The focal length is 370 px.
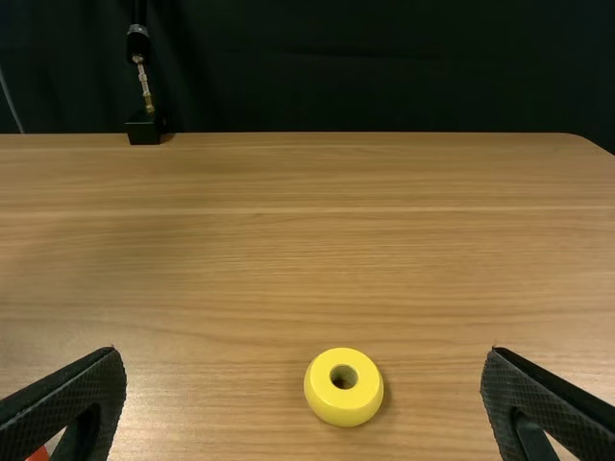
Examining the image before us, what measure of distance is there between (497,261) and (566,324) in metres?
0.077

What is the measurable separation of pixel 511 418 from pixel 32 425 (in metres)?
0.096

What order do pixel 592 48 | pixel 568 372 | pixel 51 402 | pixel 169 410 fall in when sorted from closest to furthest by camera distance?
pixel 51 402
pixel 169 410
pixel 568 372
pixel 592 48

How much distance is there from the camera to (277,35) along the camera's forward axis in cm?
62.8

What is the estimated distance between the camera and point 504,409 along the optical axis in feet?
0.275

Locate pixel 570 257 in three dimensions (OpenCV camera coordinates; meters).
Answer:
(0.254, 0.024, 0.349)

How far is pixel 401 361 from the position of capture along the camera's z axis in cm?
26.0

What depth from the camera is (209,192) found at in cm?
44.5

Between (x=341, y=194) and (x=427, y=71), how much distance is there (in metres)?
0.353

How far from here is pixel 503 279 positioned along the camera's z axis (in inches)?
12.83

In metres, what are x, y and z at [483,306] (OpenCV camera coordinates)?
(0.148, 0.061, 0.301)

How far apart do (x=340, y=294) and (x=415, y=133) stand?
383mm

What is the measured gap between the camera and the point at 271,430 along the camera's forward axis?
0.727 feet

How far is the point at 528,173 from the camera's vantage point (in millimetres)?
488

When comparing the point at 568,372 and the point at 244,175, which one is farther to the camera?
the point at 244,175

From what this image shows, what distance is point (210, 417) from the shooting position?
22.8 centimetres

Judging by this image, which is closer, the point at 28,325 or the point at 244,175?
the point at 28,325

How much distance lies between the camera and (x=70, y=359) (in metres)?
0.260

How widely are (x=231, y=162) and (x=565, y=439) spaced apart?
1.596 ft

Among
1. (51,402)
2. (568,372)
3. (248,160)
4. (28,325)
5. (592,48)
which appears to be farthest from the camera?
(592,48)

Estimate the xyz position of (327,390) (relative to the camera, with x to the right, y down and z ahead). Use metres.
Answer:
(0.015, 0.094, 0.220)

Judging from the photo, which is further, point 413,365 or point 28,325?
point 28,325

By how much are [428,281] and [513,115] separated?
517 millimetres
